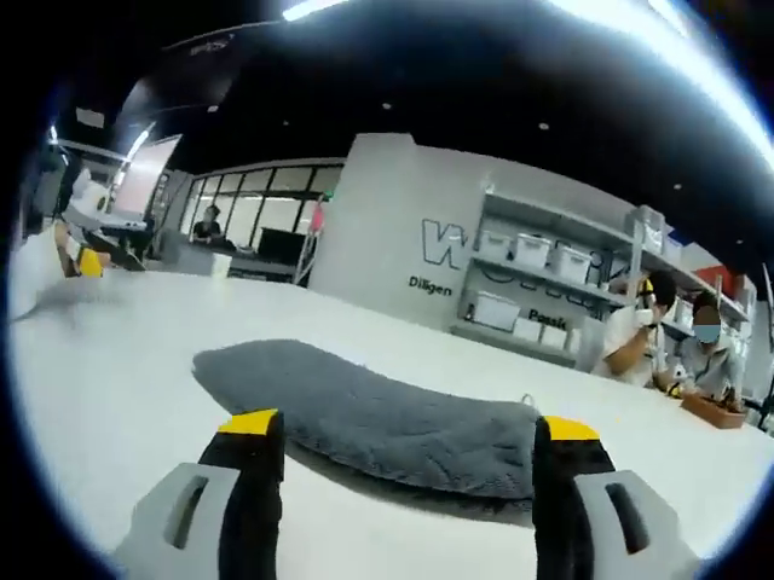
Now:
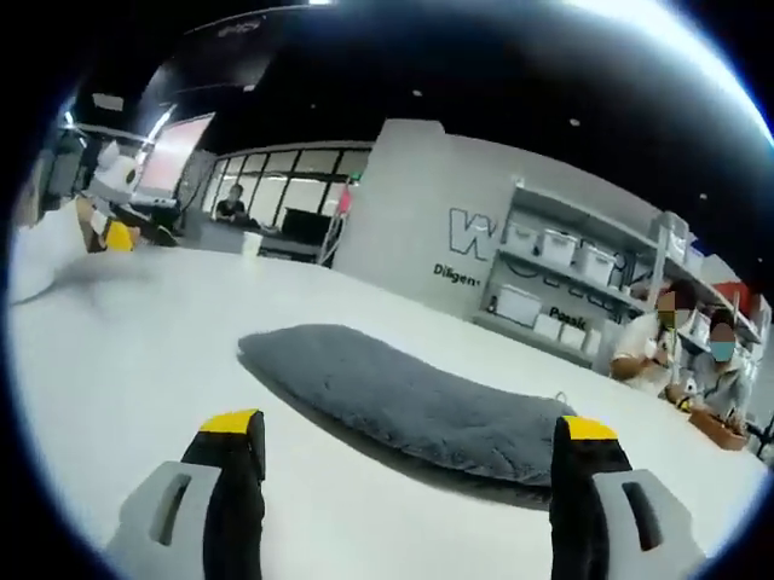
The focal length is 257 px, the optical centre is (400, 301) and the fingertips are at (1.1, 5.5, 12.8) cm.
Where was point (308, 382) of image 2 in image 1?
[255, 396]
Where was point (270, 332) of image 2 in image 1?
[223, 348]
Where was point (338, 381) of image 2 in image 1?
[281, 394]
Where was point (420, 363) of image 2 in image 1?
[368, 372]
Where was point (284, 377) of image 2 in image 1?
[234, 392]
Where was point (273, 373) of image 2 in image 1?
[224, 389]
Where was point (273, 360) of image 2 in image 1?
[225, 376]
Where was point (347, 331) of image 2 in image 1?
[298, 345]
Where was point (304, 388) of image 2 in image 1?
[251, 402]
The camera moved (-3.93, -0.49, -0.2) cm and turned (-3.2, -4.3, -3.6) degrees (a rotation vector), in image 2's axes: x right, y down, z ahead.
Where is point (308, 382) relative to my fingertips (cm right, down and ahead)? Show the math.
In image 1: (255, 396)
Lens distortion: too large to triangulate
Estimated depth ≈ 19.6 cm
Right of the camera ≈ -7.6 cm
Down from the camera ≈ 6.8 cm
From the fingertips = (right, down, depth) − fingertips = (-7.6, 6.8, 19.6) − (1.1, 5.5, 12.8) = (-8.7, 1.3, 6.8) cm
If I closed now, would that point be between the fingertips? no
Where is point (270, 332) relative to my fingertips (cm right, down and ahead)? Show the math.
In image 1: (223, 348)
Lens distortion: too large to triangulate
Estimated depth ≈ 25.8 cm
Right of the camera ≈ -14.5 cm
Down from the camera ≈ 3.5 cm
From the fingertips = (right, down, depth) − fingertips = (-14.5, 3.5, 25.8) − (1.1, 5.5, 12.8) = (-15.6, -2.0, 13.0) cm
If I closed now, would that point be between the fingertips? no
